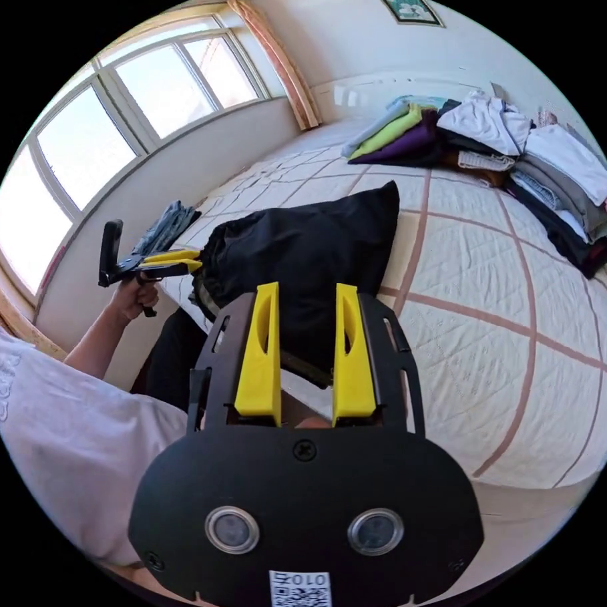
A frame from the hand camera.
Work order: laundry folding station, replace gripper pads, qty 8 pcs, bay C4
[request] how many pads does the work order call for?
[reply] 8 pcs
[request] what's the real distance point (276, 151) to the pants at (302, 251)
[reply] 58.4 in.
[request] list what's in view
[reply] bed, quilted bedspread, piles of clothes, black garment, two grippers, person, windows, curtains, framed picture
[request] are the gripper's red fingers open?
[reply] They're open, but they're yellow, not red.
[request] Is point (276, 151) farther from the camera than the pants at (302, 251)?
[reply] Yes.
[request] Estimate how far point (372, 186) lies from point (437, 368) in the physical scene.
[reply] 17.1 in.
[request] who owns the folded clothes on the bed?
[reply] Can't tell who owns them from a photo.
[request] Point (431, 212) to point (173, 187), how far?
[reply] 56.8 in.
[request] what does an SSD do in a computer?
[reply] stores data on flash memory
